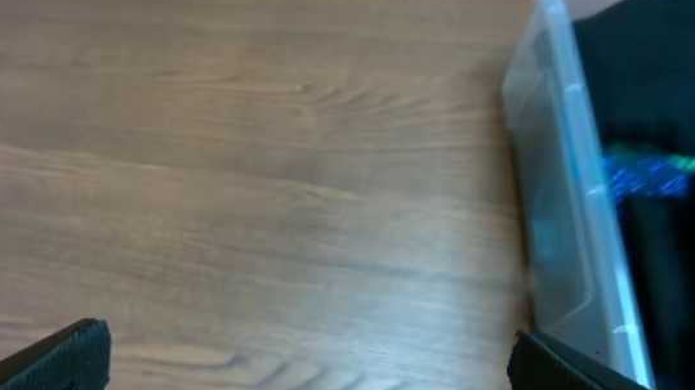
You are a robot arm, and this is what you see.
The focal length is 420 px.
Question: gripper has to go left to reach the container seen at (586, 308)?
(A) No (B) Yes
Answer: (A)

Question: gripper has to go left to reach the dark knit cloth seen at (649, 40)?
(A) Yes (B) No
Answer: (B)

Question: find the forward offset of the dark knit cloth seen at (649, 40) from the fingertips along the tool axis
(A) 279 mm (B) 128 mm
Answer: (A)

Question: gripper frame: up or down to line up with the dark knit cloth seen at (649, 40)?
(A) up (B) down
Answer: (A)

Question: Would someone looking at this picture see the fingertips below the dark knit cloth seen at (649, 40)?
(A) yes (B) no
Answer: (A)

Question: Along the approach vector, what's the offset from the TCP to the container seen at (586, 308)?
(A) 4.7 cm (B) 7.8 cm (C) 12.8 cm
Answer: (C)

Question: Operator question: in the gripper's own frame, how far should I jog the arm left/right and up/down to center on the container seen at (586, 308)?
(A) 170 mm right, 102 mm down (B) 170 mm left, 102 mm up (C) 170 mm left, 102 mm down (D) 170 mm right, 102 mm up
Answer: (A)

